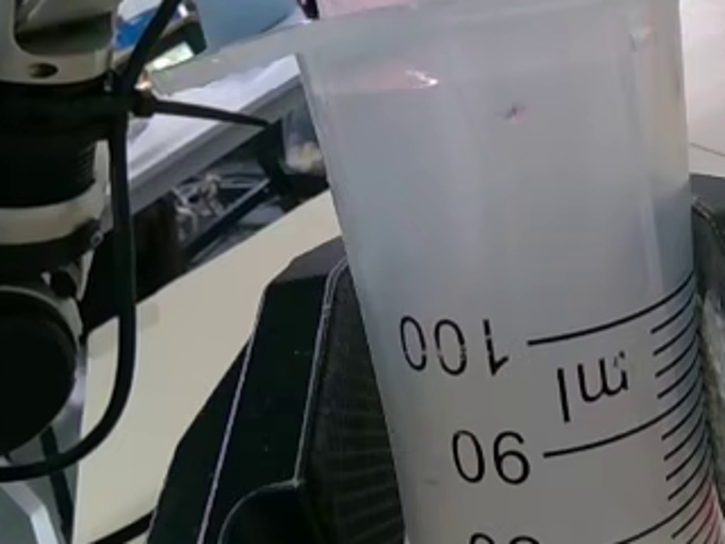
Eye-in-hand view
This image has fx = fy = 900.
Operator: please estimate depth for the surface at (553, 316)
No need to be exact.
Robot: About 7 centimetres from the camera.
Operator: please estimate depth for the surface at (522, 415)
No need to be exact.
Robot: About 8 centimetres from the camera.
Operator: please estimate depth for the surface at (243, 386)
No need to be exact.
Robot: About 7 centimetres from the camera.
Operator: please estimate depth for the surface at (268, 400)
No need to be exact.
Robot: About 7 centimetres from the camera.
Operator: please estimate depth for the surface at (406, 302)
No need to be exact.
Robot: About 8 centimetres from the camera.
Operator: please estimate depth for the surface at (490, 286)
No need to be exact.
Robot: About 7 centimetres from the camera.
